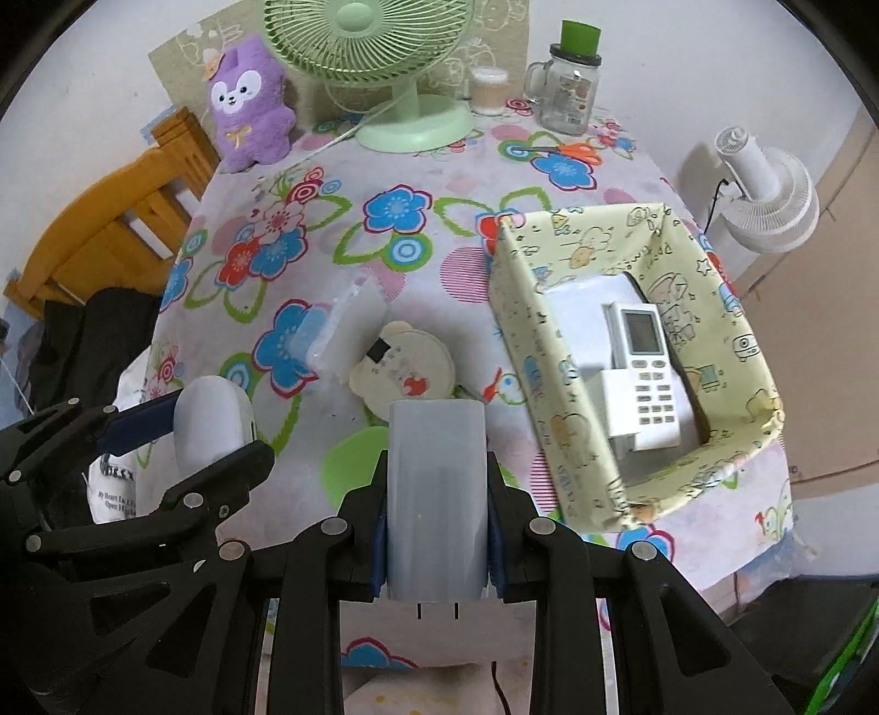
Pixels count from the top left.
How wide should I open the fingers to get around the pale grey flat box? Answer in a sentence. I'd put it at 2.6 centimeters.
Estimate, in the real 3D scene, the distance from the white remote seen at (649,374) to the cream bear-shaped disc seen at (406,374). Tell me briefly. About 18.8 centimeters apart.
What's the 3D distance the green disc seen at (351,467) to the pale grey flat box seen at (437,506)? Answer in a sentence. The distance is about 17.3 centimeters.
